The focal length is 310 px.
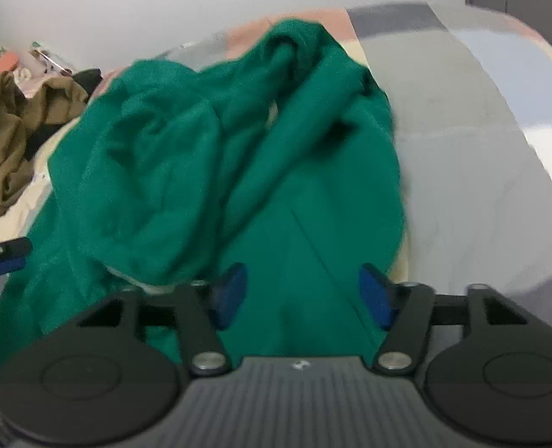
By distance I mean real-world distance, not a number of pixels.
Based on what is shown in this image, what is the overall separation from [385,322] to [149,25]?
1824 mm

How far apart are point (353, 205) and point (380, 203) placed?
0.066ft

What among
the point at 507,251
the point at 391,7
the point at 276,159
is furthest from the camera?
the point at 391,7

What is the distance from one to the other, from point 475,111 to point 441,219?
0.167 metres

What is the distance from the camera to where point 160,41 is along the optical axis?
1439 millimetres

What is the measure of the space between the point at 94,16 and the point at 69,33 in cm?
22.6

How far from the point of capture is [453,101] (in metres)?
0.310

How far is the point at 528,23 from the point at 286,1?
115.0 centimetres

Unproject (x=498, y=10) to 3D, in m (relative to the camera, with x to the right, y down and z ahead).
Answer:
(0.991, -0.931, 0.878)

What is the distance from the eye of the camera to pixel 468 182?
24.5 cm

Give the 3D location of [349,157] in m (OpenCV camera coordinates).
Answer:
(0.063, -0.057, 0.260)

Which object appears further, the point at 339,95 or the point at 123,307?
the point at 339,95

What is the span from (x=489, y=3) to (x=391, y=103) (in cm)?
134.6

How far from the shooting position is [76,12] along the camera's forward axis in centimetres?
121.3

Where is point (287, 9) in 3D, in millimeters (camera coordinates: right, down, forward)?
(39, -1079, 1311)

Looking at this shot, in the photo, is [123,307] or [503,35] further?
[503,35]

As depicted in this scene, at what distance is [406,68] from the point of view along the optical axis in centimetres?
37.0

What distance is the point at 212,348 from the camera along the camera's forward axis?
0.064 metres

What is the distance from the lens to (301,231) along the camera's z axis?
22.1 centimetres

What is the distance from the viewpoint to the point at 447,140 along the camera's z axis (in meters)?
0.282

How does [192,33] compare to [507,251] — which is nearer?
[507,251]

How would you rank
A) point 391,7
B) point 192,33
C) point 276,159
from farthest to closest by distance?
point 192,33 > point 391,7 > point 276,159

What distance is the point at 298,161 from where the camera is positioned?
0.916 ft
